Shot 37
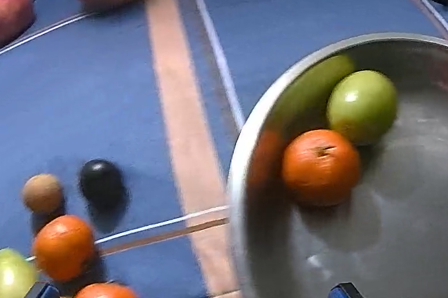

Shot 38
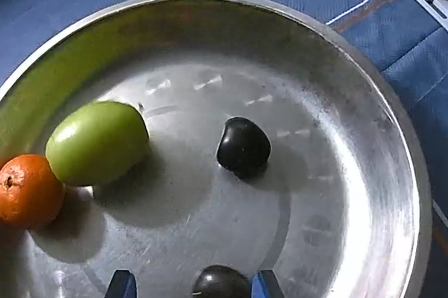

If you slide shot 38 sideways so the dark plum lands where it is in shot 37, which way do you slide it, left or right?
left
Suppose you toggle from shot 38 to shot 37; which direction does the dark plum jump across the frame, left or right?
left
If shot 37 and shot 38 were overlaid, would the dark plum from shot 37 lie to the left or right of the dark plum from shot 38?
left
